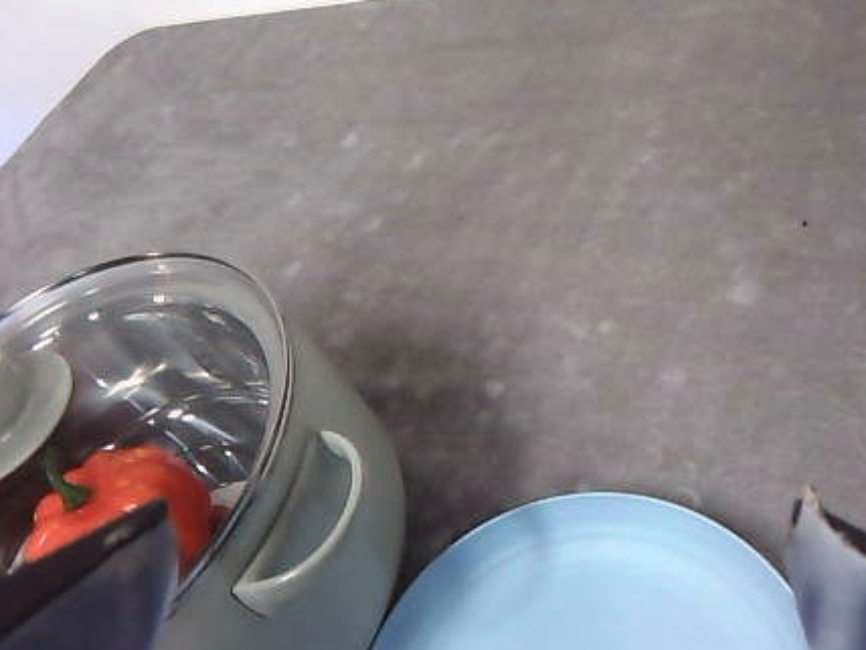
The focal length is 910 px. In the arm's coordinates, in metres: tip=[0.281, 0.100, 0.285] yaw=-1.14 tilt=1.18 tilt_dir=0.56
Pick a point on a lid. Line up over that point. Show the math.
Lid: at (63, 414)
Going straight down, the gripper lands: below the image
Offset right in the image ≈ -0.199 m
Offset up in the image ≈ 0.153 m
Image right, in the arm's axes = (cos(yaw), sin(yaw)) = (cos(-1.14), sin(-1.14)) = (0.418, -0.909)
Image up, in the arm's axes = (-sin(yaw), cos(yaw)) = (0.909, 0.418)
Move = offset right · image right + offset up · image up = -0.199 · (0.418, -0.909) + 0.153 · (0.909, 0.418) = (0.056, 0.245) m
Goal = tip + move = (0.281, 0.100) + (0.056, 0.245) = (0.337, 0.345) m
Distance to move = √(0.056² + 0.245²) = 0.251 m
Lined up already (within 0.02 m)? 0.251 ≥ 0.02, so no
